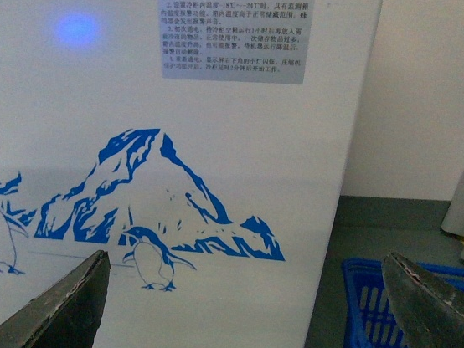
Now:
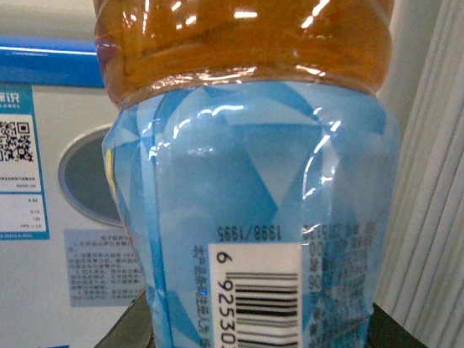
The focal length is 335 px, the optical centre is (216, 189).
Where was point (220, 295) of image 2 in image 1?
out of view
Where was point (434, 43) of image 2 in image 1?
out of view
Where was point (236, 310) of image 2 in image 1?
out of view
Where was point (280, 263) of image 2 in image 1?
out of view
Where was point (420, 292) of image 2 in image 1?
out of view
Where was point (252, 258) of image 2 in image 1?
out of view
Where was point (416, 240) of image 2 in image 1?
out of view
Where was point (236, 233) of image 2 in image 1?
out of view
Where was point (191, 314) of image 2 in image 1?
moved
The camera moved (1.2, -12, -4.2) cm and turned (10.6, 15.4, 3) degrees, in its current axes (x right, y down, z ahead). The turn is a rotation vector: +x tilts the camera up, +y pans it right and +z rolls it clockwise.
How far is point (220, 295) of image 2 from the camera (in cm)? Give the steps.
In image 1: out of view, so can't triangulate
Depth ≈ 6.2 cm
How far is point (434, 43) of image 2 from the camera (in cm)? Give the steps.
In image 1: out of view, so can't triangulate
Depth ≈ 56.7 cm
